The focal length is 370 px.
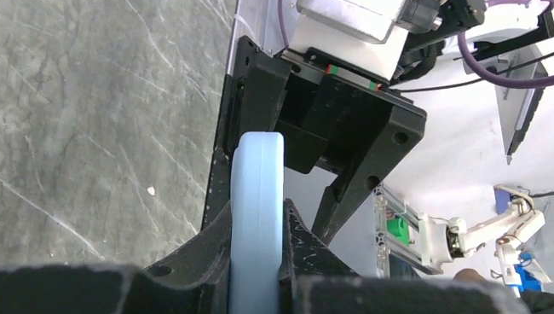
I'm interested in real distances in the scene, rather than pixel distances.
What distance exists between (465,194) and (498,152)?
23.94 inches

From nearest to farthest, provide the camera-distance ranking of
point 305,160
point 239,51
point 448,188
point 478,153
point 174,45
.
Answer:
1. point 305,160
2. point 174,45
3. point 239,51
4. point 478,153
5. point 448,188

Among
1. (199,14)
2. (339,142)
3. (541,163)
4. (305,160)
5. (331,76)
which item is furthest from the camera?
(541,163)

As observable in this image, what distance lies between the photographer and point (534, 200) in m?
2.290

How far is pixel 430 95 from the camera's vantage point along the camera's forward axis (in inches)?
50.02

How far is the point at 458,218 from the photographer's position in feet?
3.311

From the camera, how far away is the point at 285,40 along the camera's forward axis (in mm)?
676

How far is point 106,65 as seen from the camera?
365mm

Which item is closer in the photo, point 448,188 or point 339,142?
point 339,142

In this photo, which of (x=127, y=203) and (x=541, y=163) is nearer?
(x=127, y=203)

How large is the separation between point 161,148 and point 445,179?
76.14 inches

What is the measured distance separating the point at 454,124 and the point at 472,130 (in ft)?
0.376

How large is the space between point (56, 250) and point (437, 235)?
0.954m

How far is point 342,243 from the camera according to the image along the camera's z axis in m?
0.689

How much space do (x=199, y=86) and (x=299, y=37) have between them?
292mm

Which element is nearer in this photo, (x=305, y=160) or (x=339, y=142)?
(x=339, y=142)

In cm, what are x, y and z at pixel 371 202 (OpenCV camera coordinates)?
(21.7, 10.5, 84.5)

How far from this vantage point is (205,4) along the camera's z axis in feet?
1.684

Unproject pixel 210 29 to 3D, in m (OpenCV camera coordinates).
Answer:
(-0.091, -0.176, 0.511)

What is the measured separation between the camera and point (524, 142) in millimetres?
1616

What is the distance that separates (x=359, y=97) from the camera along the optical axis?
0.651 feet

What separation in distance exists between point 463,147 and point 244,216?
1782 millimetres

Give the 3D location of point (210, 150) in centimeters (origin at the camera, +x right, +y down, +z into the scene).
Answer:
(-8.3, -0.8, 45.7)
